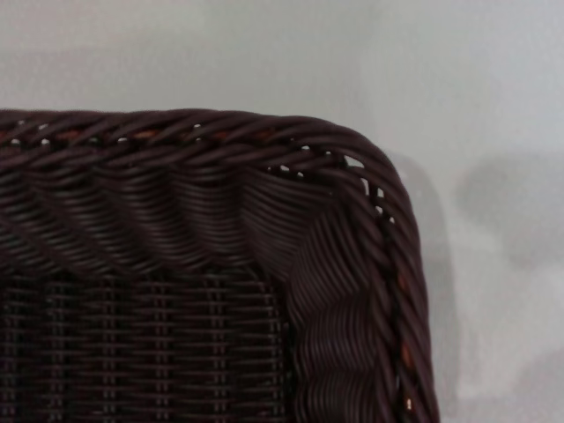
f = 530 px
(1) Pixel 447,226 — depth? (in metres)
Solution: Approximately 0.265 m.
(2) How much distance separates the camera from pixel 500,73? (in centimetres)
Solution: Approximately 28.0 cm.
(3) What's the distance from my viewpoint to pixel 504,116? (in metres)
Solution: Approximately 0.275 m.
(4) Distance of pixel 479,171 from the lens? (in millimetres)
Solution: Approximately 270 mm.
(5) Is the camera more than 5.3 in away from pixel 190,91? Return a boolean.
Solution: True
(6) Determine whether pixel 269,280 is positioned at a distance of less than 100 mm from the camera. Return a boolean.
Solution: False
